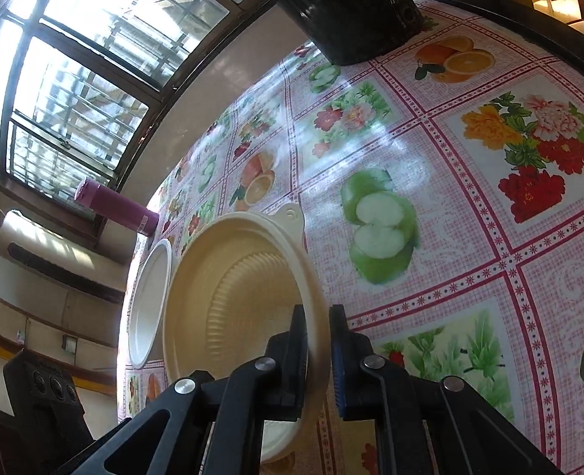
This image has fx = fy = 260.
the depth at the spot at pixel <141, 398>?
A. 11.3 centimeters
B. 19.1 centimeters
C. 32.4 centimeters
Answer: C
distance camera the spot at pixel <480, 83>
A. 44.7 centimeters
B. 13.5 centimeters
C. 7.4 centimeters
D. 24.6 centimeters
Answer: B
What's the depth of the spot at pixel <516, 238> in this frame?
A. 4.7 centimeters
B. 9.4 centimeters
C. 6.6 centimeters
D. 13.4 centimeters
Answer: B
